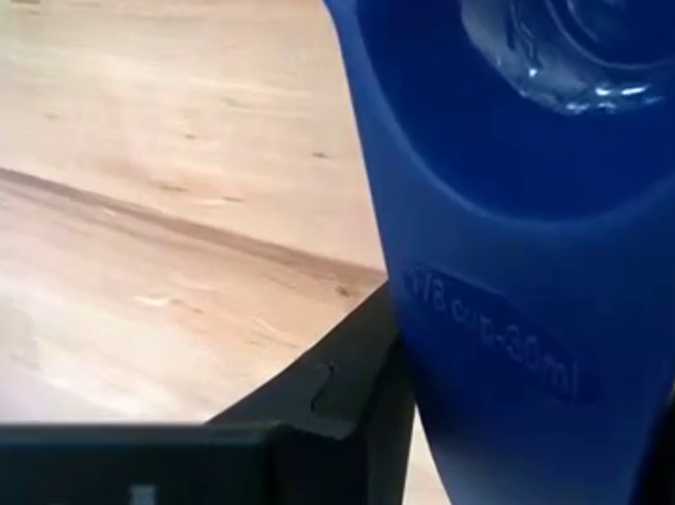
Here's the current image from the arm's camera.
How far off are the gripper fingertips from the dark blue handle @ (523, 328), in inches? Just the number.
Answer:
1.6
